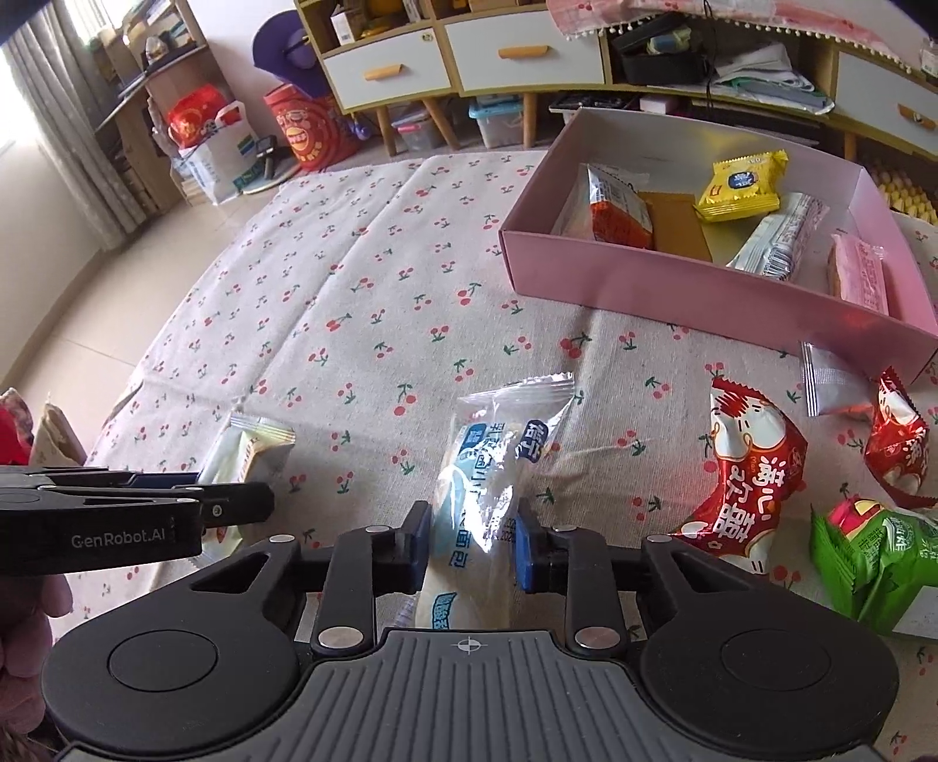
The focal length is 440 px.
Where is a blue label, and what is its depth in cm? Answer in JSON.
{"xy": [532, 443], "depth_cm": 13.0}
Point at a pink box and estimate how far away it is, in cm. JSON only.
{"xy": [708, 297], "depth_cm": 18.4}
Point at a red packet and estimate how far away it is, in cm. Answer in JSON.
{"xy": [760, 451], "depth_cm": 14.1}
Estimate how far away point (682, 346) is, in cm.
20.3
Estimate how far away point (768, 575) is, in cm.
13.0
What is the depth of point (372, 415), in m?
0.220
